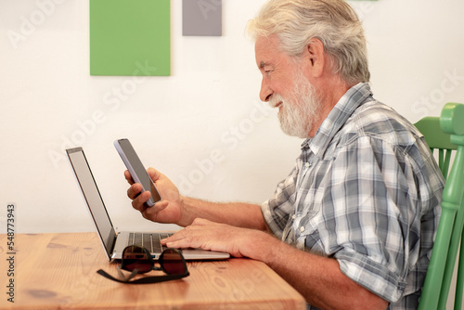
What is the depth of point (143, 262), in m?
0.99
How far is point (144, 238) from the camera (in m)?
1.25
